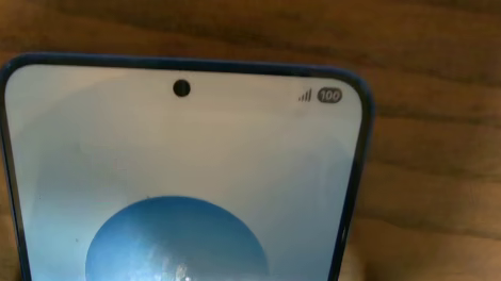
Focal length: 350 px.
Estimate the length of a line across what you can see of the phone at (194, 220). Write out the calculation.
True span ≈ 7.8 cm
Edge pixels: (13, 216), (349, 224)
Span in pixels = √((349 - 13)² + (224 - 216)²) = 336 px
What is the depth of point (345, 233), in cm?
8.1
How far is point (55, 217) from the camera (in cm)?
7.9
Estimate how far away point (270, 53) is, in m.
0.07
